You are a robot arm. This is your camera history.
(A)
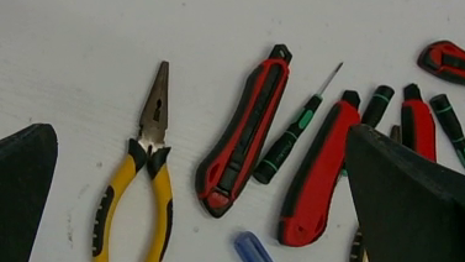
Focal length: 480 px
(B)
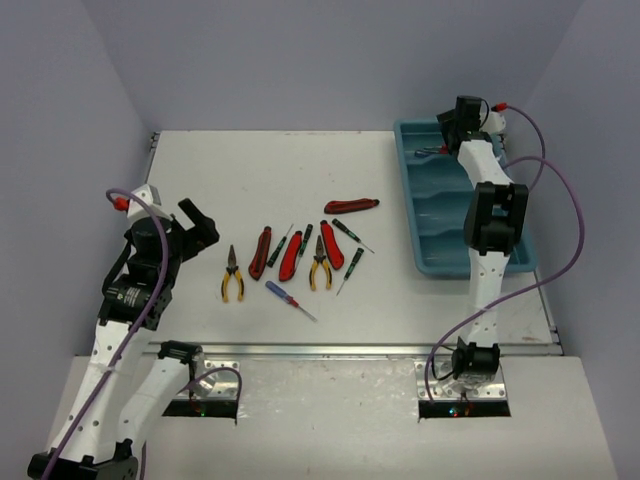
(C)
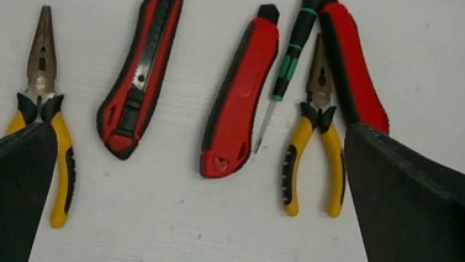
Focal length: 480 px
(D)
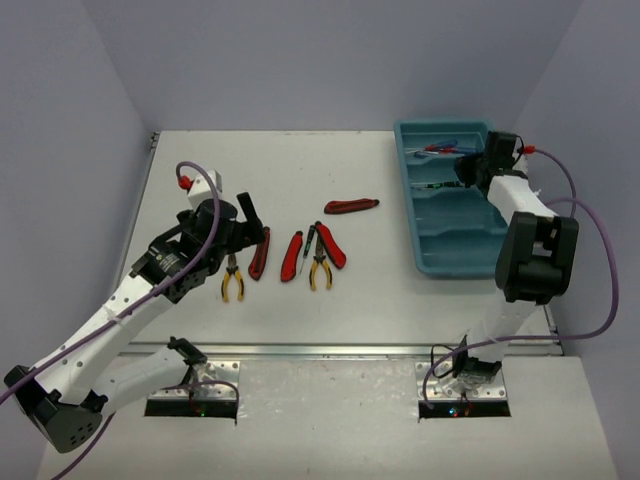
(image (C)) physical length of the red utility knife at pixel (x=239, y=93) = 6.0 inches
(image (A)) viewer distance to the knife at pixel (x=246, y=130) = 15.4 inches
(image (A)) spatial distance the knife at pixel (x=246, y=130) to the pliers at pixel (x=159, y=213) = 3.7 inches
